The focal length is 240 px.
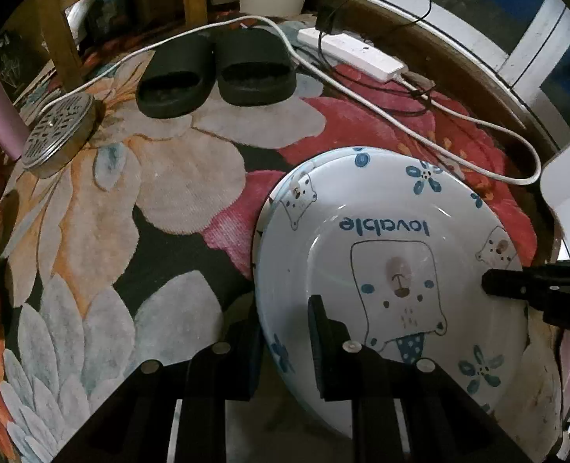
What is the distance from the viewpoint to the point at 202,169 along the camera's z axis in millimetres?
211

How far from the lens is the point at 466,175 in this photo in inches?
10.06

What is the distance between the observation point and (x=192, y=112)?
241mm

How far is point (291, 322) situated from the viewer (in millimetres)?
115

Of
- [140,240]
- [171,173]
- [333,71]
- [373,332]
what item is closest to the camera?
[373,332]

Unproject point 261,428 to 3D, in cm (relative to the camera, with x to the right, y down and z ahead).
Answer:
(-1.8, 14.4, 13.2)

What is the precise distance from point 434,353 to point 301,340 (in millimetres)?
87

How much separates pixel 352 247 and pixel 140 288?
16.3cm

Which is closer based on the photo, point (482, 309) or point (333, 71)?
point (482, 309)

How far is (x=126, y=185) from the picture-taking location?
197 mm

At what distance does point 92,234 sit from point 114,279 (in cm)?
5.6

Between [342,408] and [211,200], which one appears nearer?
[342,408]

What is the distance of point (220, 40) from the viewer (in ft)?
0.774

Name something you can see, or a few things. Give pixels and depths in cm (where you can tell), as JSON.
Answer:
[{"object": "power strip", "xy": [351, 53], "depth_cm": 29.7}, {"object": "round grate", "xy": [57, 133]}, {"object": "flowered rug", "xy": [167, 184], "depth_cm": 20.2}, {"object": "bear plate", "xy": [390, 262], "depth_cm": 14.5}]

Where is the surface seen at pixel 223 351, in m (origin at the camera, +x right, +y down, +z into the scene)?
(-0.021, 0.040, 0.072)

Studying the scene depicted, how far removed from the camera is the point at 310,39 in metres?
0.317

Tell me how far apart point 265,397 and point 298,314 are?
81 millimetres

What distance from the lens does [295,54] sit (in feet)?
0.893
